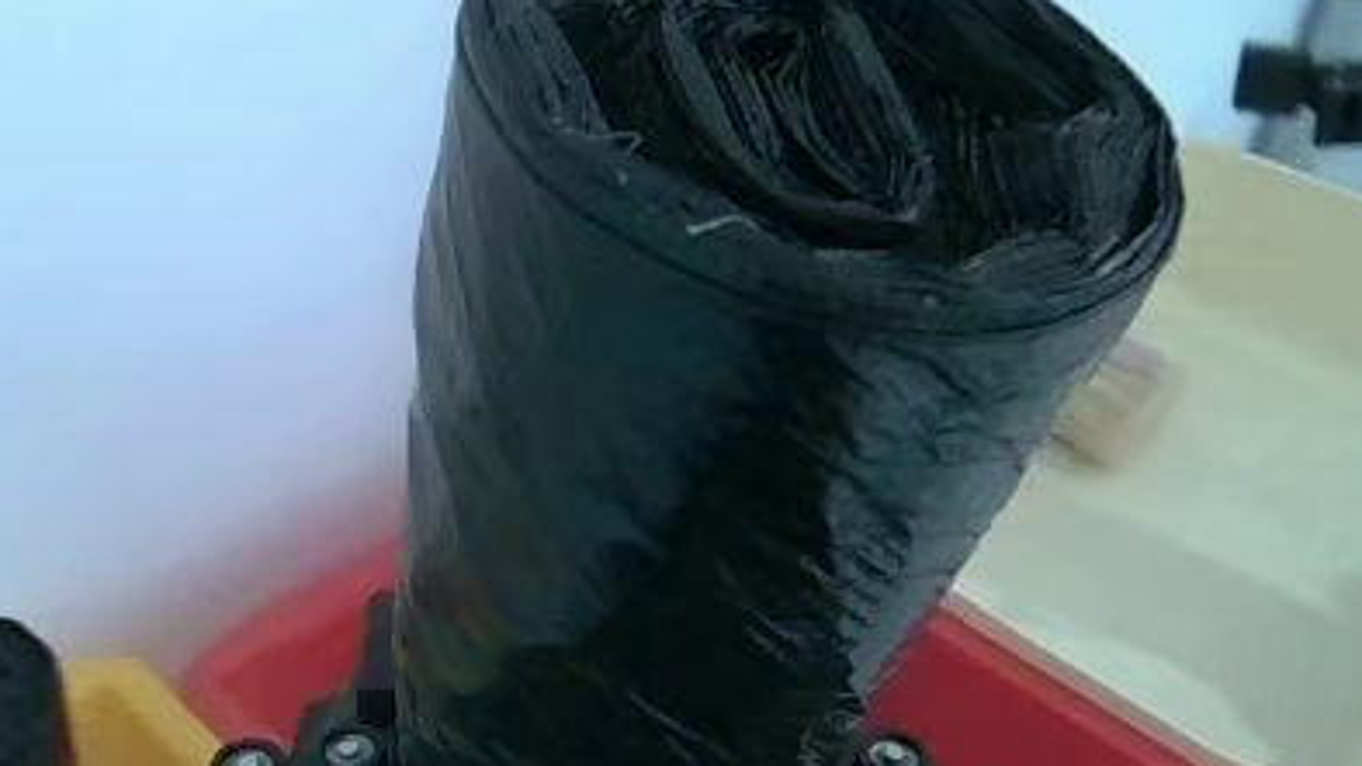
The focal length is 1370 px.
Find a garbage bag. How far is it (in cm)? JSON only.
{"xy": [802, 202], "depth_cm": 9.5}
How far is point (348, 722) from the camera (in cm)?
15.0
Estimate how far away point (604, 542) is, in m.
0.09
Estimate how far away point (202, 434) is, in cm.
38.2
